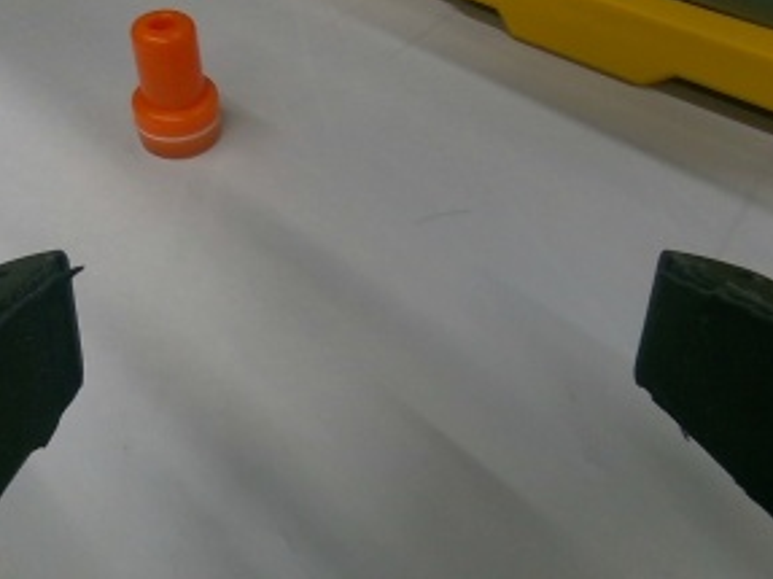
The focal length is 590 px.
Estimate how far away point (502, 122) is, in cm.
18.9
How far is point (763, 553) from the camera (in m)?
0.11
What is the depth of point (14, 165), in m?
0.18
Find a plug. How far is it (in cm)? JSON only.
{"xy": [176, 84], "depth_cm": 16.4}
